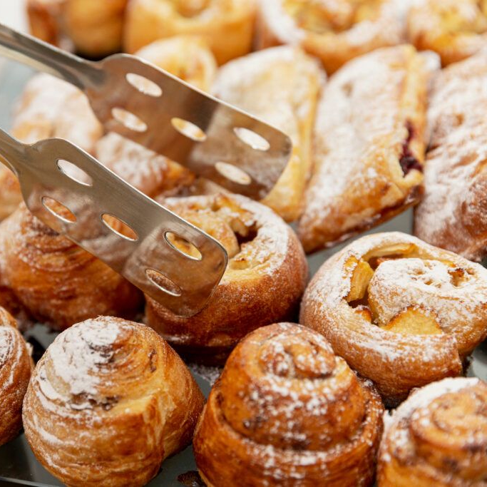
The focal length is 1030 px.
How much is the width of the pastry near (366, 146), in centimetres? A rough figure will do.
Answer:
5cm.
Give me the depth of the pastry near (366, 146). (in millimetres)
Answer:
462mm.
